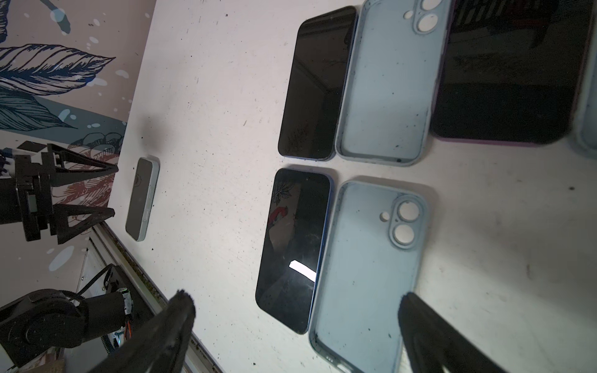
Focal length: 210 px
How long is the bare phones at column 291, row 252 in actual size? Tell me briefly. The estimate for the length of the bare phones at column 291, row 252 is 14.6 centimeters.
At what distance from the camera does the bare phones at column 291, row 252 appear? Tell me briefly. The distance between the lens and the bare phones at column 291, row 252 is 21.5 centimeters.
